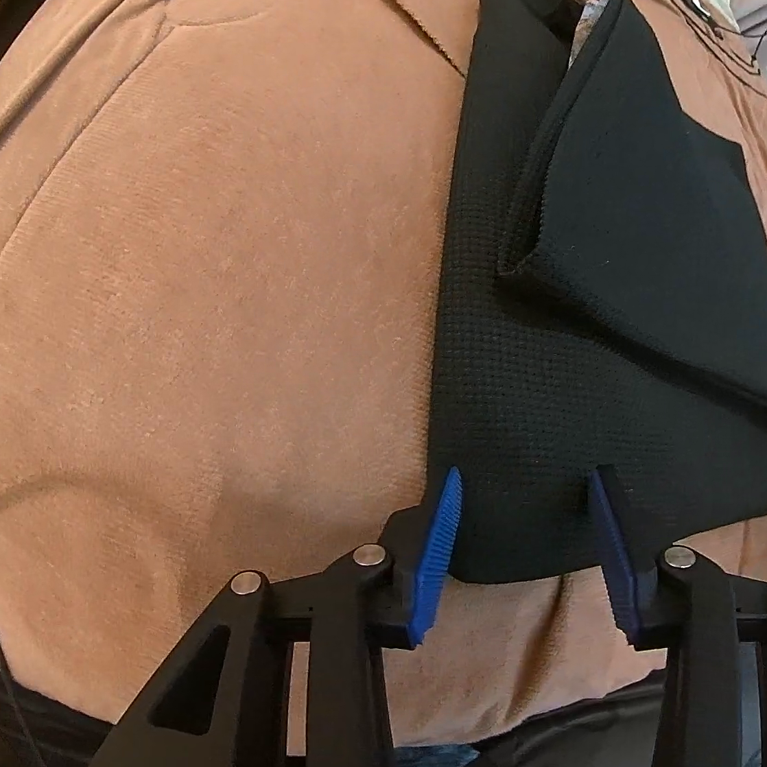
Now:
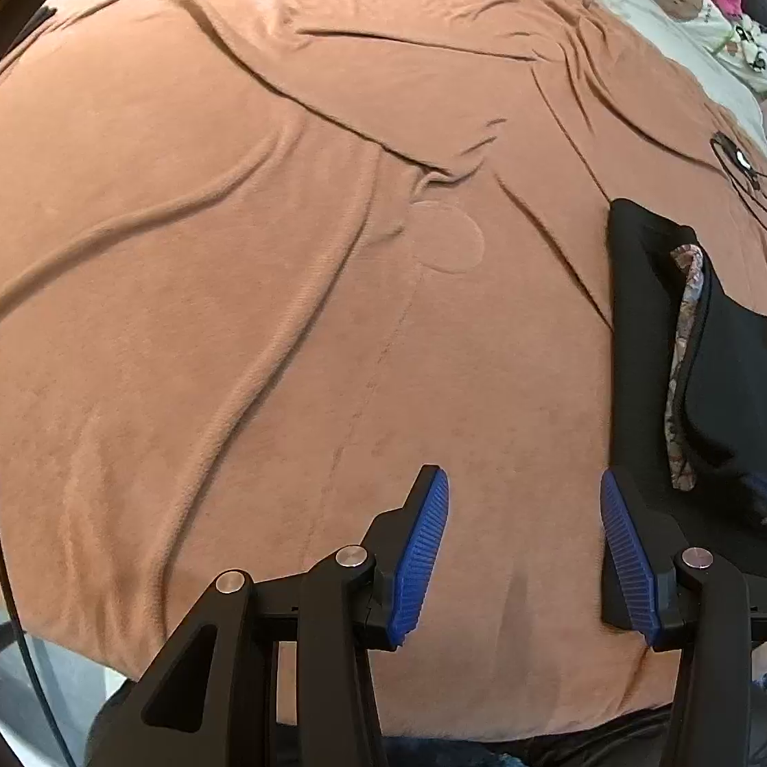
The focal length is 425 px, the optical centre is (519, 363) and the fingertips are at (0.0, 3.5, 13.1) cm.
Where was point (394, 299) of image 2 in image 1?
[119, 62]
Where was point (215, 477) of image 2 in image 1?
out of view
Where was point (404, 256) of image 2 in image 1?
[151, 19]
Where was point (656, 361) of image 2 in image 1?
[542, 109]
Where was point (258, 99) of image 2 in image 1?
out of view
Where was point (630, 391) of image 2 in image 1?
[486, 140]
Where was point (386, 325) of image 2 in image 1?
[97, 90]
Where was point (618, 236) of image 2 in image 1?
out of view
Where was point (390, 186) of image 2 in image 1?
out of view
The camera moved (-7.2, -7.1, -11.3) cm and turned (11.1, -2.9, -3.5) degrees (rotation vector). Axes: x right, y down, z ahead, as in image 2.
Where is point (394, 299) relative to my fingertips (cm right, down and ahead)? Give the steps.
Same point in image 1: (119, 62)
Lens distortion: too large to triangulate
Estimated depth ~ 21.0 cm
Right of the camera ~ -6.4 cm
Down from the camera ~ -3.3 cm
Offset = (right, down, depth) - fingertips = (-6.4, -3.3, 21.0) - (0.0, 3.5, 13.1) = (-6.4, -6.8, 7.9) cm
If I closed now, would that point be between the fingertips? no
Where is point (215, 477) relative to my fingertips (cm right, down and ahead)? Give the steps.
Same point in image 1: out of view, so can't triangulate
Estimated depth ~ 13.3 cm
Right of the camera ~ -12.1 cm
Down from the camera ~ 4.6 cm
Offset = (right, down, depth) - fingertips = (-12.1, 4.6, 13.3) - (0.0, 3.5, 13.1) = (-12.1, 1.1, 0.2) cm
If I closed now, would that point be between the fingertips? no
